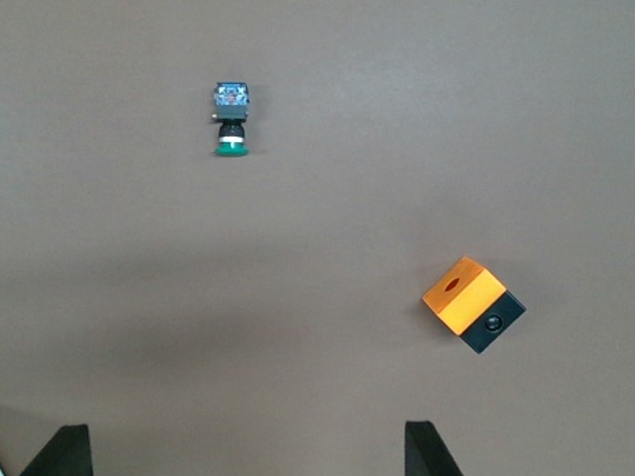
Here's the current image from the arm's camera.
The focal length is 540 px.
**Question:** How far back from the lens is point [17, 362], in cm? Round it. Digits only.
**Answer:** 64

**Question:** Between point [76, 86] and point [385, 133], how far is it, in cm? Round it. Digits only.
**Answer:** 36

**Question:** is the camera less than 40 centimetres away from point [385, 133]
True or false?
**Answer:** False

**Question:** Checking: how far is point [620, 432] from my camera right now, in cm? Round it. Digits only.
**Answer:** 69

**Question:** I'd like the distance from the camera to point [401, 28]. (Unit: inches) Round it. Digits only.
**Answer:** 24

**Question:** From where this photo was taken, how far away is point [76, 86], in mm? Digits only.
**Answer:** 596

